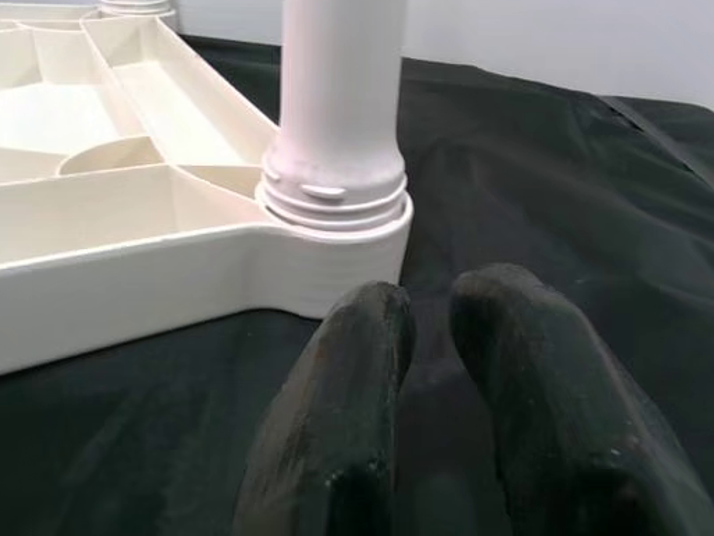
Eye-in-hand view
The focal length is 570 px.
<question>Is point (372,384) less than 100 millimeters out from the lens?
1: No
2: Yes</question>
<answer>2</answer>
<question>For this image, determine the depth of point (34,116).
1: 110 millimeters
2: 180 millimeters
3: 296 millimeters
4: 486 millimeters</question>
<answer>3</answer>
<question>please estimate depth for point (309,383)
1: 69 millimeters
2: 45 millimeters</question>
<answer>1</answer>
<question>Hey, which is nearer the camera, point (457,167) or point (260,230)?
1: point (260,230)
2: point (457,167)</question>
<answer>1</answer>
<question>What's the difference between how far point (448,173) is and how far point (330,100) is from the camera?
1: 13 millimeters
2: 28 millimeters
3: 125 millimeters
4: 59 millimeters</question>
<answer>3</answer>
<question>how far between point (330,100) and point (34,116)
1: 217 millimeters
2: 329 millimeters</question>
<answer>1</answer>
